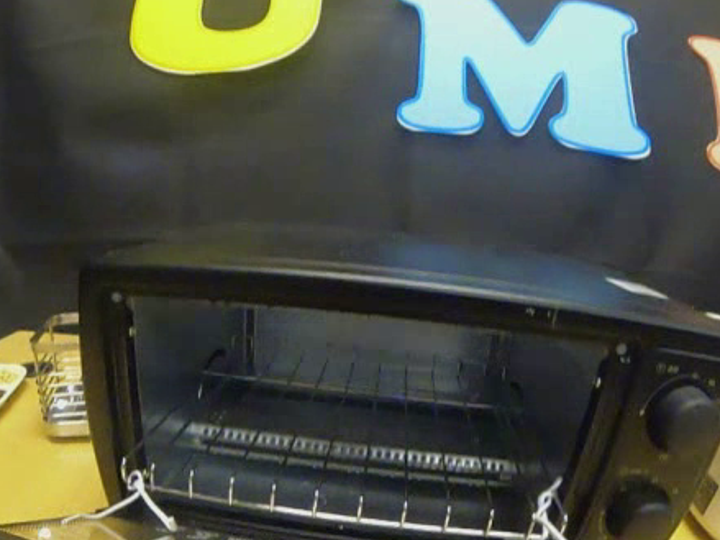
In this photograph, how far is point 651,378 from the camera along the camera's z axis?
0.707 feet

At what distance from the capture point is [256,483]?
10.89 inches

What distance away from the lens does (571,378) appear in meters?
0.266

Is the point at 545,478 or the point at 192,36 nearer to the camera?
the point at 545,478

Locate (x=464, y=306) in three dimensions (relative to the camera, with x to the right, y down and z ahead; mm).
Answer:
(43, 16, 218)

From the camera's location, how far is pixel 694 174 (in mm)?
690

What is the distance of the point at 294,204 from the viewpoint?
71.4 cm

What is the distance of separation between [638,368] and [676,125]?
2.184 feet

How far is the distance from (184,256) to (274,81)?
53.9cm

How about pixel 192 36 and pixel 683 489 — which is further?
pixel 192 36

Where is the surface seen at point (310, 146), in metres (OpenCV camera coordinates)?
(-0.061, -0.193, 0.708)

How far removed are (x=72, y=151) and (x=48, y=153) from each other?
0.145 ft

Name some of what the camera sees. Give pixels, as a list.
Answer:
- bare wire rack (341,462)

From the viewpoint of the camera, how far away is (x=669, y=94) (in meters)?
0.682

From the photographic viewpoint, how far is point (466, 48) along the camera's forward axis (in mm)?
693

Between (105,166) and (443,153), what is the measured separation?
0.464m

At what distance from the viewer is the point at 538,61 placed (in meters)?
0.689

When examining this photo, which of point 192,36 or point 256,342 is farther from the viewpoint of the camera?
point 192,36
